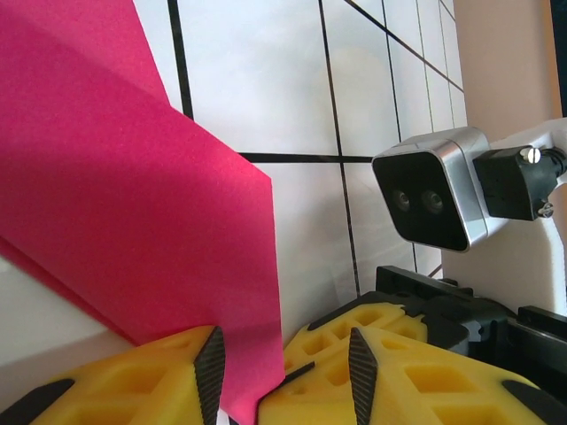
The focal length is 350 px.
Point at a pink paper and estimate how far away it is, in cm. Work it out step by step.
Position in the image: (125, 199)
Endpoints: (69, 290), (193, 123)
Span in pixels = sqrt((193 - 69)^2 + (290 - 123)^2) = 208 px
Actual span: about 5.2 cm
Distance = focal length * actual span / span in pixels = 350 * 5.2 / 208 = 8.8 cm
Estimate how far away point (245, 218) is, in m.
0.106
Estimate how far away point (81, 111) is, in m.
0.081
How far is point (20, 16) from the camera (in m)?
0.075
